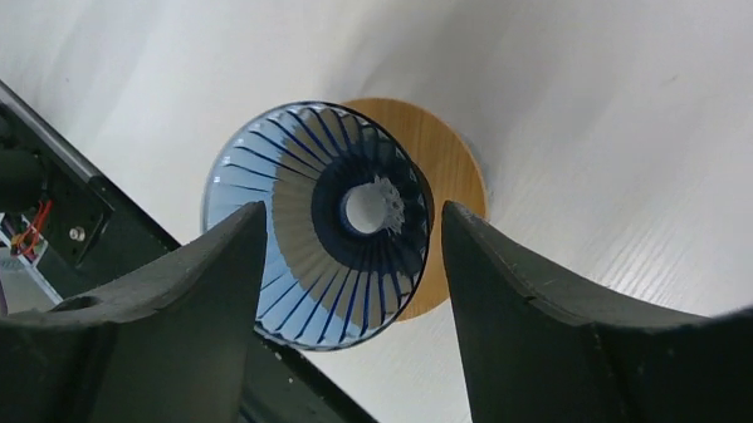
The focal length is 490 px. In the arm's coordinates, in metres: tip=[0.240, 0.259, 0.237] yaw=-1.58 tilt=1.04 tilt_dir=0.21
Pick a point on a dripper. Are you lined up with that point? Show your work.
Dripper: pixel (318, 221)
Spot straight below the gripper: (464, 211)
Error right in the image ≈ -0.055 m
Error up in the image ≈ -0.005 m
Image right, in the arm's axes = (cos(yaw), sin(yaw)) = (cos(-1.58), sin(-1.58)) = (-0.009, -1.000)
Image up, in the arm's axes = (-sin(yaw), cos(yaw)) = (1.000, -0.009)
Move = error right * image right + error up * image up = -0.055 * (-0.009, -1.000) + (-0.005) * (1.000, -0.009) = (-0.005, 0.055) m
New position = tip + move = (0.240, 0.259) + (-0.005, 0.055) = (0.235, 0.314) m
Length of the move = sqrt((-0.005)^2 + 0.055^2) = 0.055 m
Lined up (within 0.02 m)? 0.055 >= 0.02, so no
